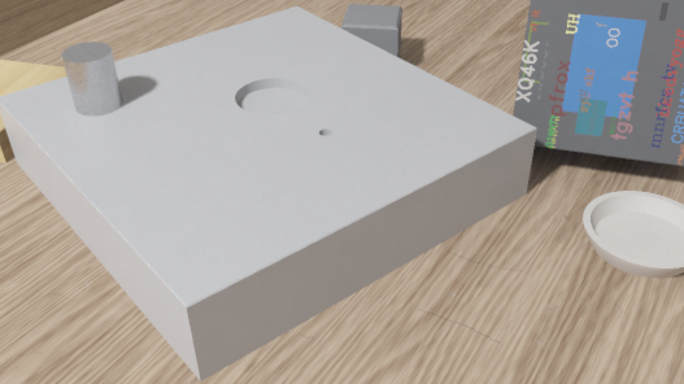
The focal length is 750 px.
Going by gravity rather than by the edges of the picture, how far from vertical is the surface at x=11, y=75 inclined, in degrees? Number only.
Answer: 90
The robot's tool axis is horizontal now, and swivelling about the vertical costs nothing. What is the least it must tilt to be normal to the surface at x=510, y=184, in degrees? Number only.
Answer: 0
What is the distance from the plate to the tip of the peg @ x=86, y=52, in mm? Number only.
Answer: 28
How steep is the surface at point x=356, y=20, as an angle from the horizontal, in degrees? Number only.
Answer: 2
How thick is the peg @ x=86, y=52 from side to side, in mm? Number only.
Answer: 22
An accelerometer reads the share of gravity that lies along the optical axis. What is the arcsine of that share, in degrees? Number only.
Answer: 36
